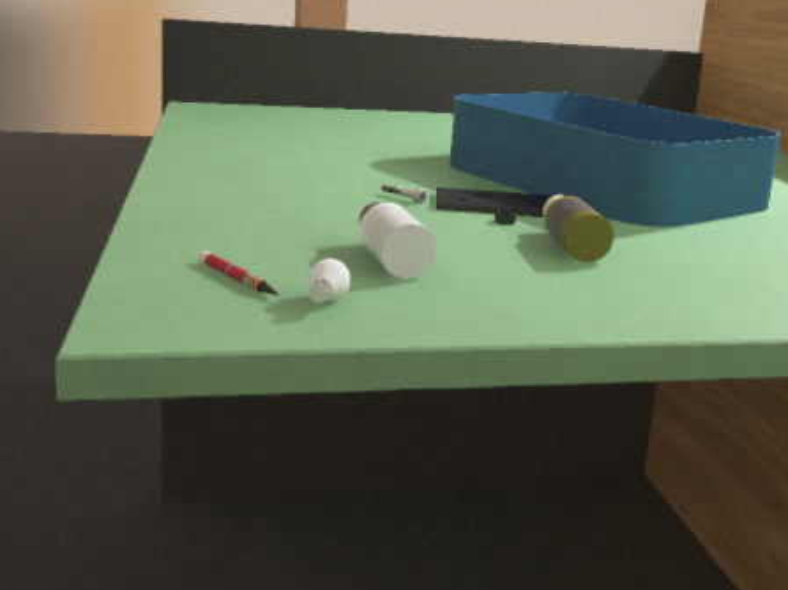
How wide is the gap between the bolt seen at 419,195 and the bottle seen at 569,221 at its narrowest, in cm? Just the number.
14.2
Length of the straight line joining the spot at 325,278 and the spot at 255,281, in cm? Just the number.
5.9
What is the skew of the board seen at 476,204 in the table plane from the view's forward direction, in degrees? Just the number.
89
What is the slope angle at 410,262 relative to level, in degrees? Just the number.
90
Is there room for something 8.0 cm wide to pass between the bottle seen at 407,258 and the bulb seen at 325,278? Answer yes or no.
no
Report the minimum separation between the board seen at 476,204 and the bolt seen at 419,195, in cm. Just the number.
1.2
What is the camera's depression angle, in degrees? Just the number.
20
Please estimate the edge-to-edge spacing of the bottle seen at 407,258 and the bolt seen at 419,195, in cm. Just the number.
15.0
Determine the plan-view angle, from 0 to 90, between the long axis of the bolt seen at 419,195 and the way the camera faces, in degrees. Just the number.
53
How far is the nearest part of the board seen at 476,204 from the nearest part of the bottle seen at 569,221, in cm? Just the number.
5.2
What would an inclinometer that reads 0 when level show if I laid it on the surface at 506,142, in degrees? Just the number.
90
